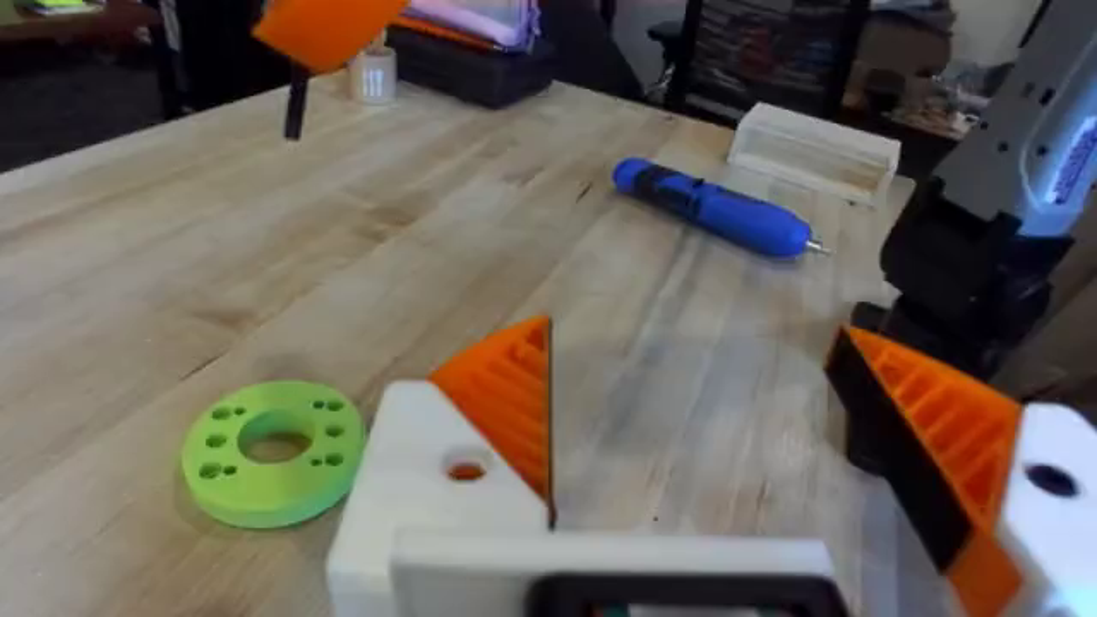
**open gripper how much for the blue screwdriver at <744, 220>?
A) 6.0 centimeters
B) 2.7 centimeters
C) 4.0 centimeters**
C)

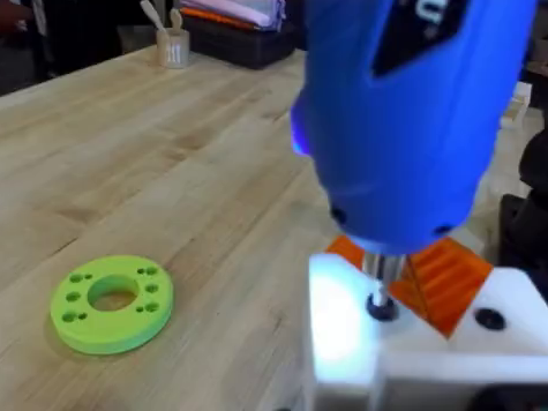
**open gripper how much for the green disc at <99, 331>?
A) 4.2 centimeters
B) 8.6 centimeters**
B)

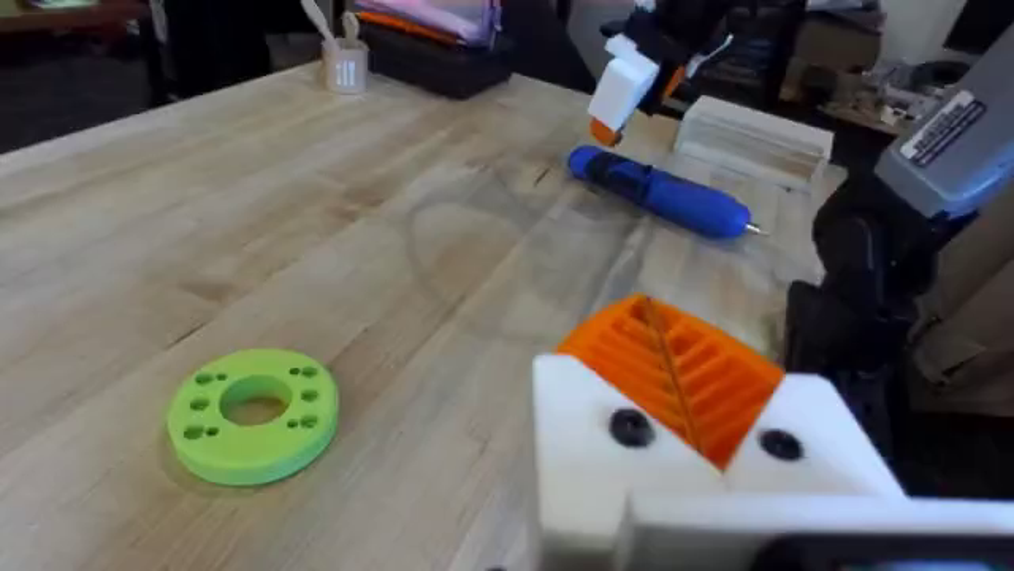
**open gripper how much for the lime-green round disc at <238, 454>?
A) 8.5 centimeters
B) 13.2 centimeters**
A)

